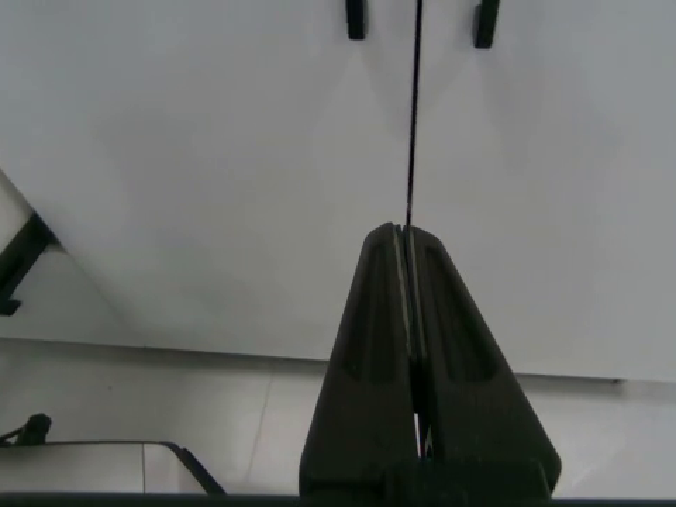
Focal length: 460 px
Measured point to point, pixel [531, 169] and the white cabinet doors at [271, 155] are 9.3 inches apart.
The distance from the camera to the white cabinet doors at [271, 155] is 16.7 inches.
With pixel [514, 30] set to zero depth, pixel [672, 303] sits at 9.0 inches.
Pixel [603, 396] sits 29.8 inches from the camera.
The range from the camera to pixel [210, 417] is 30.4 inches.
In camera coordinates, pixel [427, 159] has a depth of 16.1 inches.
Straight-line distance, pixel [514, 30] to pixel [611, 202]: 8.3 inches.
